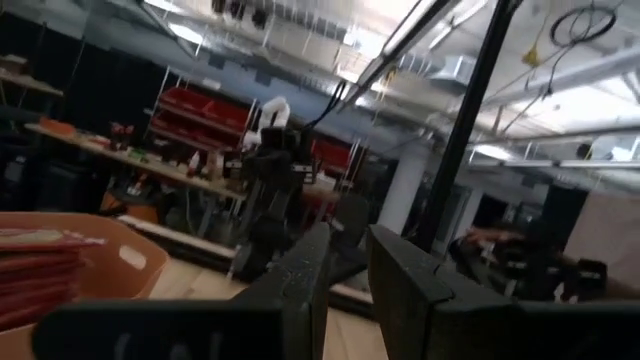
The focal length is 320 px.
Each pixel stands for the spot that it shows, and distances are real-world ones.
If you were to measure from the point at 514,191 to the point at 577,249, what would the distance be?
100.50 inches

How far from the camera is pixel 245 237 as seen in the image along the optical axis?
811 mm

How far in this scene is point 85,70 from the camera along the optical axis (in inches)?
125.95

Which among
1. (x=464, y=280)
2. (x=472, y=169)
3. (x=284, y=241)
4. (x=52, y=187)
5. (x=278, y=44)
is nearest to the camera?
(x=464, y=280)

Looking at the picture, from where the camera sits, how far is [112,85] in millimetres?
3236

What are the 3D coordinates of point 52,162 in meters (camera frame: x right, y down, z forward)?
(-1.980, -0.151, 2.351)

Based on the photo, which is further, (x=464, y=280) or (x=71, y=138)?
(x=71, y=138)

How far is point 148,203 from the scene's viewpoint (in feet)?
8.560

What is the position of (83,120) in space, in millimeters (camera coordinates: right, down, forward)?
(-2291, -600, 3076)

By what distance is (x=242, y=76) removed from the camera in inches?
151.78

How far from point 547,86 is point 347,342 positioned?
3.203 meters

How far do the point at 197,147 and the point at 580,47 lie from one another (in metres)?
3.325

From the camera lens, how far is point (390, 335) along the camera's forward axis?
81mm

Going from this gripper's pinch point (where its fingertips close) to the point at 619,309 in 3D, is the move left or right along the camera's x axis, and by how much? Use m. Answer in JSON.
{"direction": "right", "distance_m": 0.022}

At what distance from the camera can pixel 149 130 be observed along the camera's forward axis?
10.440ft

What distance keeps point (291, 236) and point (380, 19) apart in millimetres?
2805

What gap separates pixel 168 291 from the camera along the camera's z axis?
589mm

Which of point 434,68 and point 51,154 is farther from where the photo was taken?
point 434,68

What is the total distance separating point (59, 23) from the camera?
3313 millimetres

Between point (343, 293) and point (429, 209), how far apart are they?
30.2cm

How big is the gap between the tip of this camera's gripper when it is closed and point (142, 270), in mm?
450

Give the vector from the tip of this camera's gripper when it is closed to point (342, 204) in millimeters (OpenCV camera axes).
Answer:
(175, 177, 2858)

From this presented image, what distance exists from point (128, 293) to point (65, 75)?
368.9cm

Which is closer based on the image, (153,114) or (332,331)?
(332,331)

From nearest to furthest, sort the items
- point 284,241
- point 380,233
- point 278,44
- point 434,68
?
1. point 380,233
2. point 284,241
3. point 434,68
4. point 278,44

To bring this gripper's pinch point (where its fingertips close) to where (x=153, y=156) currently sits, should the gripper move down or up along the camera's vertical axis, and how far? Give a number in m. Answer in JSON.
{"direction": "up", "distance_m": 0.251}

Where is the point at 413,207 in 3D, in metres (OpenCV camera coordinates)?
(1.144, 0.306, 4.062)
